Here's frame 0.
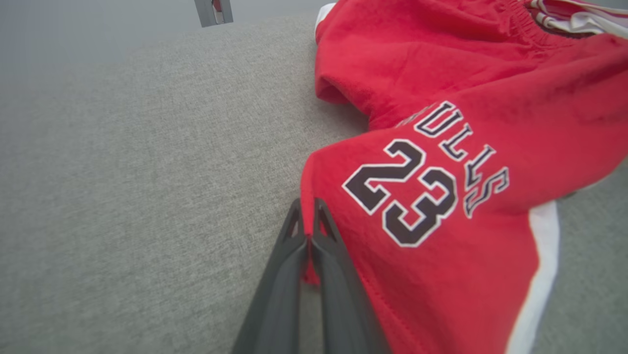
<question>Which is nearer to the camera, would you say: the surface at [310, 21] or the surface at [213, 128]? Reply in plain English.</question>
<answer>The nearer one is the surface at [213, 128].</answer>
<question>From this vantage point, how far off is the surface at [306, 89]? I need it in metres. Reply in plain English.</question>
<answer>About 0.180 m.</answer>
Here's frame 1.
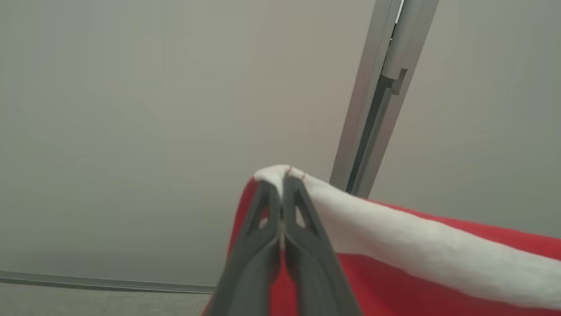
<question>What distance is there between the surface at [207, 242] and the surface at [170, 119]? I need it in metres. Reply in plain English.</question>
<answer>Looks like 0.211 m.</answer>
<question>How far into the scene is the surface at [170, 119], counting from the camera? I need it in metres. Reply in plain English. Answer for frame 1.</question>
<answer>Estimated at 0.415 m.</answer>
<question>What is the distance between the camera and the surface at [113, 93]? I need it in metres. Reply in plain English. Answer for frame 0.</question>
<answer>About 0.174 m from the camera.</answer>
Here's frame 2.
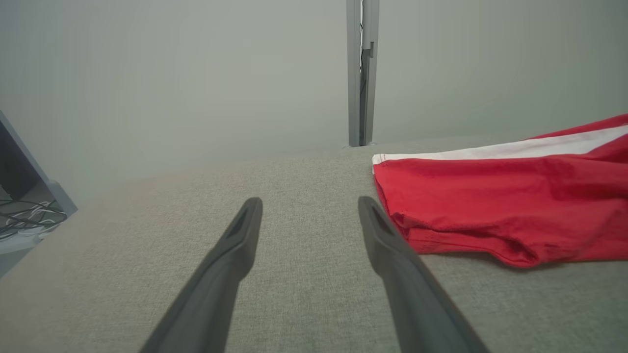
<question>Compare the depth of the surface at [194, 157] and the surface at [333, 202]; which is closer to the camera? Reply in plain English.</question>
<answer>That's the surface at [333, 202].</answer>
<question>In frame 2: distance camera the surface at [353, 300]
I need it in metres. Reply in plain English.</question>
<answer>Estimated at 0.173 m.</answer>
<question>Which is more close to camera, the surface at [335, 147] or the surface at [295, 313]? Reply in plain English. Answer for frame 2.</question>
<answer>The surface at [295, 313] is the nearer one.</answer>
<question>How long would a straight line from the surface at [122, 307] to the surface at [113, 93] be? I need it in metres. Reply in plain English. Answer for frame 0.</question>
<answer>About 0.161 m, straight-line.</answer>
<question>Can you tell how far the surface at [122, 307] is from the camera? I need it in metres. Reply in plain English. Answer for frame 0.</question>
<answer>I'd estimate 0.094 m.</answer>
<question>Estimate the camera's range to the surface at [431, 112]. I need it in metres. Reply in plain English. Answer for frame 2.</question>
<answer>It's about 0.669 m away.</answer>
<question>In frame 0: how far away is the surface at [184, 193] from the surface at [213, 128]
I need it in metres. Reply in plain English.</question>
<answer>I get 0.049 m.</answer>
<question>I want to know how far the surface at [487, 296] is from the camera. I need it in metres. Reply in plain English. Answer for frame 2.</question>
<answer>The surface at [487, 296] sits about 0.165 m away.</answer>
